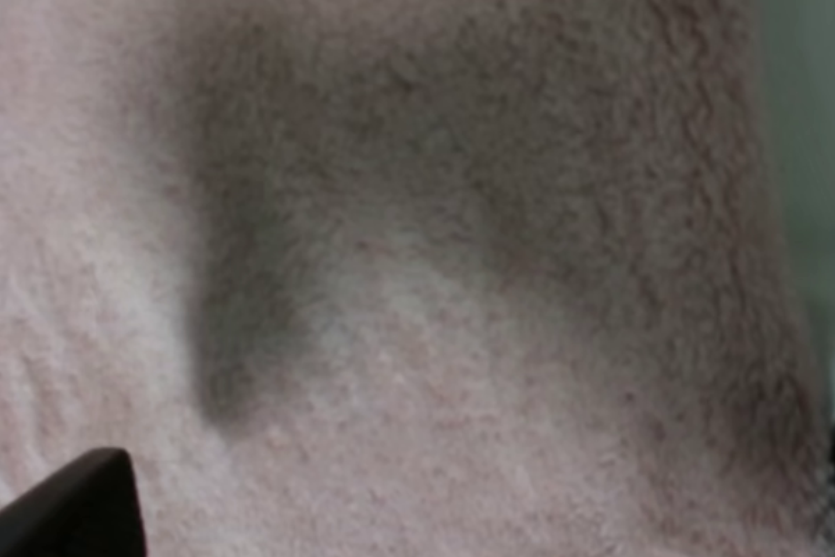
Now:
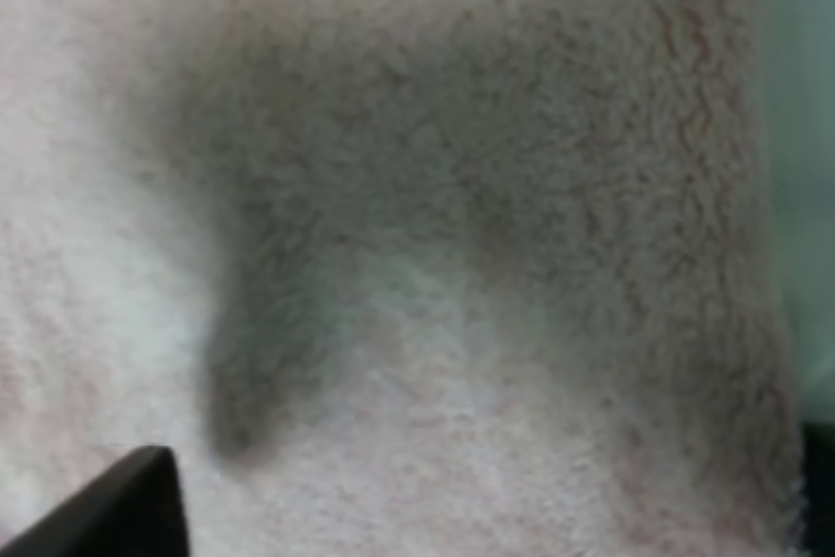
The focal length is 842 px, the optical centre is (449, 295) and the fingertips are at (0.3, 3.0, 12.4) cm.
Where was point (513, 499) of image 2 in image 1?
[542, 497]
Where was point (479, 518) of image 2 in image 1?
[510, 517]
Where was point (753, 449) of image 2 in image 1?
[776, 438]
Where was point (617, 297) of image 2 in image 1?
[633, 293]
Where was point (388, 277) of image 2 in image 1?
[409, 282]
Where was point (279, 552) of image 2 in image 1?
[315, 556]
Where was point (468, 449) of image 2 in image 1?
[494, 448]
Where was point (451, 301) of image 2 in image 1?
[471, 303]
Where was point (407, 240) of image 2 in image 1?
[424, 244]
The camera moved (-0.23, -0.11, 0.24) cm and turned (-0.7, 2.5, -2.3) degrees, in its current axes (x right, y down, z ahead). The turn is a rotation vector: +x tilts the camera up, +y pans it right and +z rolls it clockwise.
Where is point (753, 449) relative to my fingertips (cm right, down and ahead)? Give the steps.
Match in image 1: (776, 438)
Lens distortion: small
Without the rotation = (776, 438) rotated by (0.7, -2.5, 2.3) degrees = (728, 437)
Shift in x = 728 - 753 = -25 px
Pixels from centre = 728 - 449 = 279 px
Depth = (focal length · move right - pixels from centre · move ahead) / shift = (842 · (-0.23) - 279 · 0.24) / (-25) = (-193.66 - 66.96) / (-25) = -260.62 / (-25) = 10.4 cm
Right of the camera = (x - centre x) · depth / focal length = (753 - 449) · 10.4 / 842 = 3.8 cm
Down from the camera = (y - centre y) · depth / focal length = (449 - 295) · 10.4 / 842 = 1.9 cm
Offset = (right, down, depth) - fingertips = (3.8, 1.9, 10.4) - (0.3, 3.0, 12.4) = (3.5, -1.1, -2.0) cm
Would the fingertips close on that exact spot? maybe
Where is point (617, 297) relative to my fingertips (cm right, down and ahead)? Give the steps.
Match in image 1: (633, 293)
Lens distortion: small
Without the rotation = (633, 293) rotated by (0.7, -2.5, 2.3) degrees = (595, 289)
Shift in x = 595 - 617 = -22 px
Pixels from centre = 595 - 449 = 146 px
Depth = (focal length · move right - pixels from centre · move ahead) / shift = (842 · (-0.23) - 146 · 0.24) / (-22) = (-193.66 - 35.04) / (-22) = -228.7 / (-22) = 10.4 cm
Right of the camera = (x - centre x) · depth / focal length = (617 - 449) · 10.4 / 842 = 2.1 cm
Down from the camera = (y - centre y) · depth / focal length = (297 - 295) · 10.4 / 842 = 0.0 cm
Offset = (right, down, depth) - fingertips = (2.1, 0.0, 10.4) - (0.3, 3.0, 12.4) = (1.8, -3.0, -2.0) cm
Would the fingertips close on that exact spot? no
